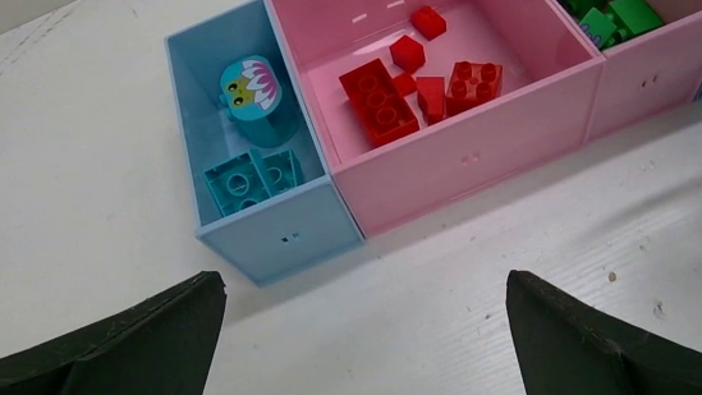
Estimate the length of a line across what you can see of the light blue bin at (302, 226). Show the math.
Actual span ≈ 18.0 cm
Edge pixels: (191, 27), (294, 273)
Span in pixels = sqrt((294 - 191)^2 + (273 - 27)^2) = 267 px
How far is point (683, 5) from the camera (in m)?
0.281
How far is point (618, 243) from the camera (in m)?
0.279
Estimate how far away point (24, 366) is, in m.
0.080
